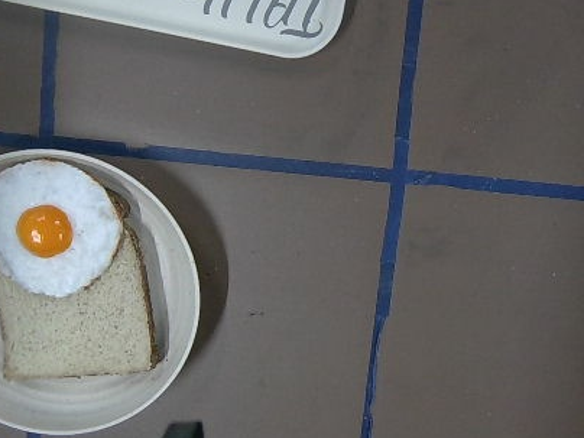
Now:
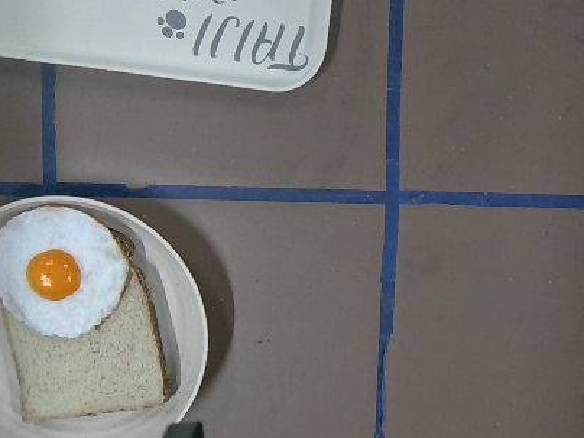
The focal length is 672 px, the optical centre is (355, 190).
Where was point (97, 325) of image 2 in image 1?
[86, 286]
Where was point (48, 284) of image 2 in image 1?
[38, 240]
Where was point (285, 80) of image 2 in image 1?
[297, 46]
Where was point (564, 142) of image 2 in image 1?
[580, 132]
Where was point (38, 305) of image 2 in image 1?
[27, 261]
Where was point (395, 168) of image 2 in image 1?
[404, 146]
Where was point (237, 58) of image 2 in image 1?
[249, 20]
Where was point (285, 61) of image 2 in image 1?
[298, 27]
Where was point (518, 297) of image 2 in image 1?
[519, 287]
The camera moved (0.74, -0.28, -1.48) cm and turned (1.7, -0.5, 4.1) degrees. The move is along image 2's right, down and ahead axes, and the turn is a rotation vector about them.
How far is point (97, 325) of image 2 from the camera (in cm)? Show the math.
Match in image 1: (86, 286)
Lens distortion: small
Without the rotation = (86, 286) rotated by (-1.7, 0.5, -4.1) degrees = (100, 325)
Parallax in x = 100 - 97 = 3 px, too small to triangulate
Depth ~ 47.7 cm
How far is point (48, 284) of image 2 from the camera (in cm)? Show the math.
Match in image 1: (38, 240)
Lens distortion: small
Without the rotation = (38, 240) rotated by (-1.7, 0.5, -4.1) degrees = (49, 282)
Parallax in y = 282 - 284 = -2 px, too small to triangulate
Depth ~ 46.0 cm
